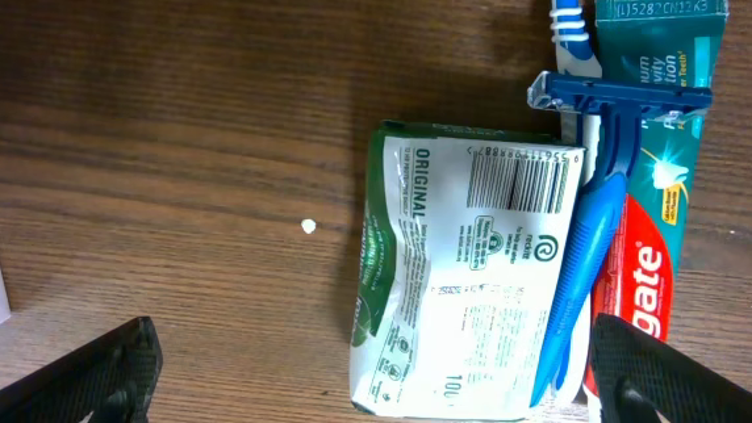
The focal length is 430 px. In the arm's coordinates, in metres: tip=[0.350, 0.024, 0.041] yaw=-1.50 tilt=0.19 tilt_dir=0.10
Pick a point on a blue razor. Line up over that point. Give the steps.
Blue razor: at (626, 103)
Spot straight below the gripper: (365, 272)
Gap right in the image ≈ 0.066 m
Gap up in the image ≈ 0.051 m
Image right, in the arm's axes = (cos(yaw), sin(yaw)) = (cos(-1.50), sin(-1.50)) = (0.071, -0.997)
Image up, in the arm's axes = (-sin(yaw), cos(yaw)) = (0.997, 0.071)
Move = gap right · image right + gap up · image up = 0.066 · (0.071, -0.997) + 0.051 · (0.997, 0.071) = (0.056, -0.062) m
New position = tip + move = (0.350, 0.024) + (0.056, -0.062) = (0.406, -0.038) m
Distance to move = √(0.056² + (-0.062)²) = 0.084 m
Lined up before moving (within 0.02 m)? 0.084 ≥ 0.02, so no
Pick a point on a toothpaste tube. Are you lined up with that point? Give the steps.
Toothpaste tube: at (659, 29)
Spot straight below the gripper: (365, 272)
Gap right in the image ≈ 0.082 m
Gap up in the image ≈ 0.071 m
Image right, in the arm's axes = (cos(yaw), sin(yaw)) = (cos(-1.50), sin(-1.50)) = (0.071, -0.997)
Image up, in the arm's axes = (-sin(yaw), cos(yaw)) = (0.997, 0.071)
Move = gap right · image right + gap up · image up = 0.082 · (0.071, -0.997) + 0.071 · (0.997, 0.071) = (0.077, -0.077) m
New position = tip + move = (0.350, 0.024) + (0.077, -0.077) = (0.427, -0.053) m
Distance to move = √(0.077² + (-0.077)²) = 0.109 m
Lined up (within 0.02 m)? 0.109 ≥ 0.02, so no
